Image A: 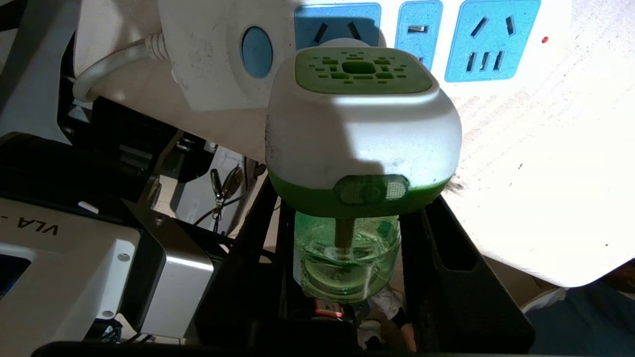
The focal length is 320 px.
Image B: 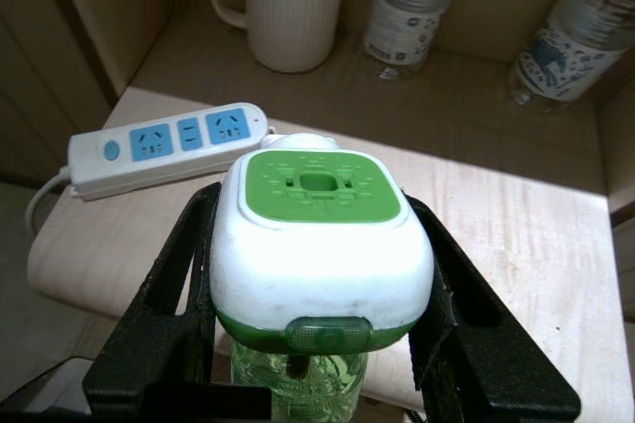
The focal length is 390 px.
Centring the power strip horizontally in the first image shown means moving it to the left.
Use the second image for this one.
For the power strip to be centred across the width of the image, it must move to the right.
